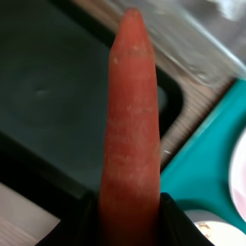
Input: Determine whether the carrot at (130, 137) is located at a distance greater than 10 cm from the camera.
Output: No.
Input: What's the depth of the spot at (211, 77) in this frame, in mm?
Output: About 249 mm.
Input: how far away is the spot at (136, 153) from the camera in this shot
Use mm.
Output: About 74 mm.
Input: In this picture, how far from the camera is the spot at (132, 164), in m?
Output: About 0.074 m.
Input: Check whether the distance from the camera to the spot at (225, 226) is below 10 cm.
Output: No.
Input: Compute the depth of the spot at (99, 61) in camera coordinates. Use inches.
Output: About 9.7 in.
